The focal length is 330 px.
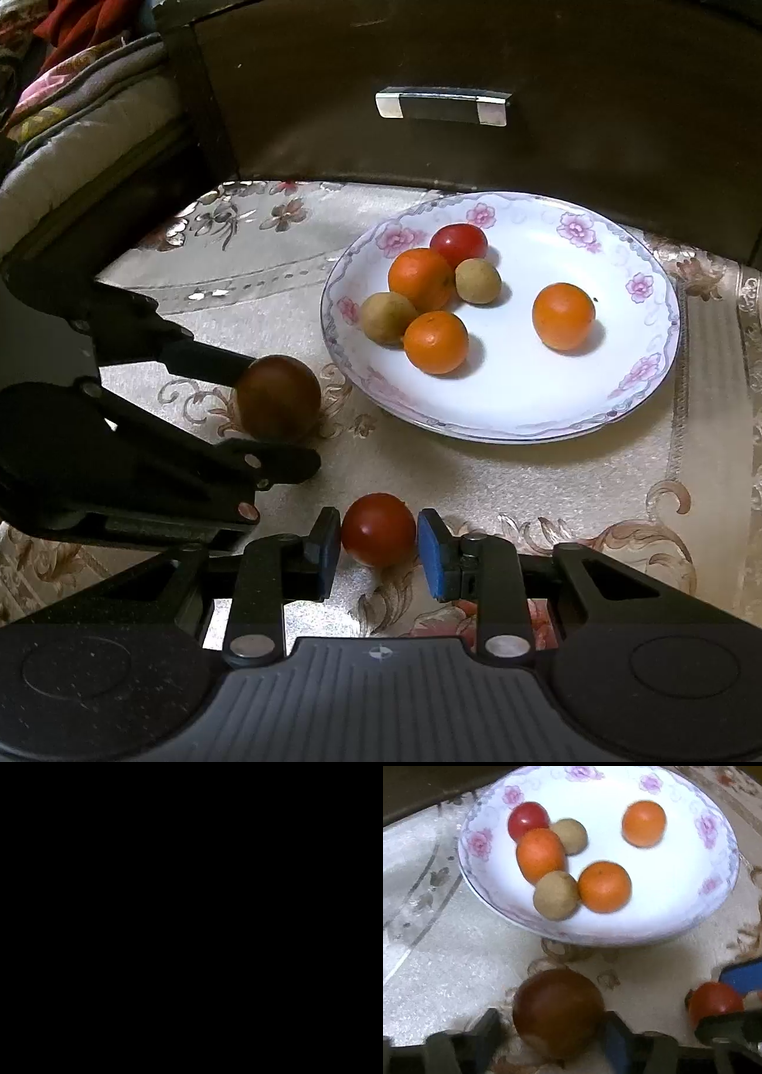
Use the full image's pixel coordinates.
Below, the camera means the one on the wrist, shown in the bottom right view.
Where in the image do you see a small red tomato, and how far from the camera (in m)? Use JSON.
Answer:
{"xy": [713, 1002], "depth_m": 0.139}

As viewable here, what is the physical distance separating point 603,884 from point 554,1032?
8.3 centimetres

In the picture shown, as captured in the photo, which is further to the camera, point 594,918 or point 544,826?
point 544,826

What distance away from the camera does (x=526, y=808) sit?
20.8 centimetres

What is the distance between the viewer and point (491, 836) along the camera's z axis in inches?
8.47

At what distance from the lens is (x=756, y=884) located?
21.4cm

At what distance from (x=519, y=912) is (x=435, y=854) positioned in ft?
0.339

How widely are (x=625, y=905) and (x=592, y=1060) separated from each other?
0.297 ft

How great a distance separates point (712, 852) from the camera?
0.661 ft

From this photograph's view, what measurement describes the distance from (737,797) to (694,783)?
0.045 metres

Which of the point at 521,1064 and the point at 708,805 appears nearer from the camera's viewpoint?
the point at 521,1064

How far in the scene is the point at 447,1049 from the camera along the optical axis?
0.296 feet

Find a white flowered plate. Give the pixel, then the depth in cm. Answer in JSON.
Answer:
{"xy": [680, 908], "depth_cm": 18.4}

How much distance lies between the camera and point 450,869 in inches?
8.62

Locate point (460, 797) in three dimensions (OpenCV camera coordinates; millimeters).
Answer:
(-91, -104, 251)

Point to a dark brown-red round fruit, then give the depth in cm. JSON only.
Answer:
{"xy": [557, 1012], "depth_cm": 13.0}

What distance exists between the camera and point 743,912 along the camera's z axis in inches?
7.90

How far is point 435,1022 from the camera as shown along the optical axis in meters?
0.158

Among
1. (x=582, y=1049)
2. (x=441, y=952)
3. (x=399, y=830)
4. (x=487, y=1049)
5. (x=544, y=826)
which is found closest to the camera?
(x=487, y=1049)

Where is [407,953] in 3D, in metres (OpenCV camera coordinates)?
(-0.099, 0.020, 0.181)
